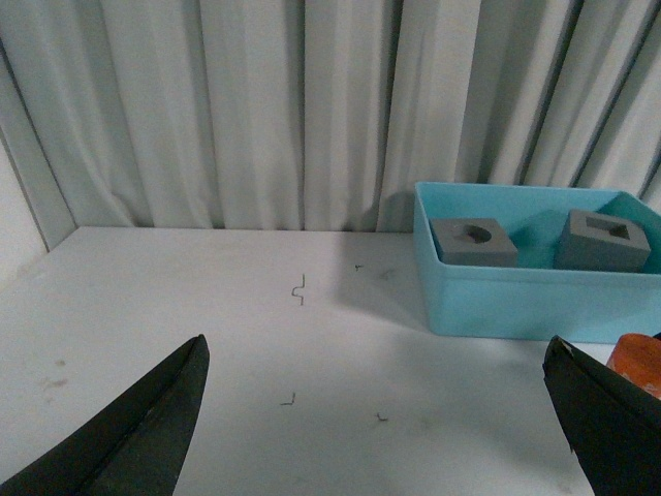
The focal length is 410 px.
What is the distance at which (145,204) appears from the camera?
681mm

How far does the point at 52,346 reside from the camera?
0.465m

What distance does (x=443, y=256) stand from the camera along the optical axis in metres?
0.489

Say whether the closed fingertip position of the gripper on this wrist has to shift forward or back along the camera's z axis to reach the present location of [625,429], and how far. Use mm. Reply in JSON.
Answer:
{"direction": "back", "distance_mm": 26}

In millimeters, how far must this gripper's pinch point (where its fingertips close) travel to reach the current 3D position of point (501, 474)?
317

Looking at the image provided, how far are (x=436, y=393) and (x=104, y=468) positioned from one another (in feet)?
1.287

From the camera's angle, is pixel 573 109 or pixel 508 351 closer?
pixel 508 351

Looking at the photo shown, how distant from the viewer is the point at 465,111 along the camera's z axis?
1.907ft

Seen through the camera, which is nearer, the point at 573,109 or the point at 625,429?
the point at 625,429

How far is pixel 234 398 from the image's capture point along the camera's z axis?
0.406 m

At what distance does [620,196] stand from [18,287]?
2.834 feet

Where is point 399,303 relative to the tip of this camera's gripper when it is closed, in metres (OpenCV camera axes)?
(0.080, 0.042, 0.435)

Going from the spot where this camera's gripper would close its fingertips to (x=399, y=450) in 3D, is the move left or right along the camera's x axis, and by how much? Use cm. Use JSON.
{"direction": "right", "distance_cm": 5.1}

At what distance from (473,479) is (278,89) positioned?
50.5 centimetres

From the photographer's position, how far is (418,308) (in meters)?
0.527

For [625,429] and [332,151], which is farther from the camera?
[332,151]

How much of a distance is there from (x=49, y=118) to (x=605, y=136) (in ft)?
2.632

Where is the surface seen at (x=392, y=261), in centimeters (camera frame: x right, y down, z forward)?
(9.3, 1.1, 61.6)

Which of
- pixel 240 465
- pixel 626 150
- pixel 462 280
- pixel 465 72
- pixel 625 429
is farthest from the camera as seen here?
pixel 626 150

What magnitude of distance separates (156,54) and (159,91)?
0.047 metres

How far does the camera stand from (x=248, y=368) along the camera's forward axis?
43.9 cm

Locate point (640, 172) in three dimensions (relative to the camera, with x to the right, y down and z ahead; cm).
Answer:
(47.4, -12.6, 62.4)

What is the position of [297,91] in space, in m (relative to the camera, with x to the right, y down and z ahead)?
(-0.045, -0.225, 0.568)

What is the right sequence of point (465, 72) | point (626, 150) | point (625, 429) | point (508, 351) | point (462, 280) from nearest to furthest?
point (625, 429) < point (462, 280) < point (508, 351) < point (465, 72) < point (626, 150)

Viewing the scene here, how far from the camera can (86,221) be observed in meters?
0.694

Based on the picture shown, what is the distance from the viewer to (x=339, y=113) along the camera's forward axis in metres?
0.572

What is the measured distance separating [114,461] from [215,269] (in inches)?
21.64
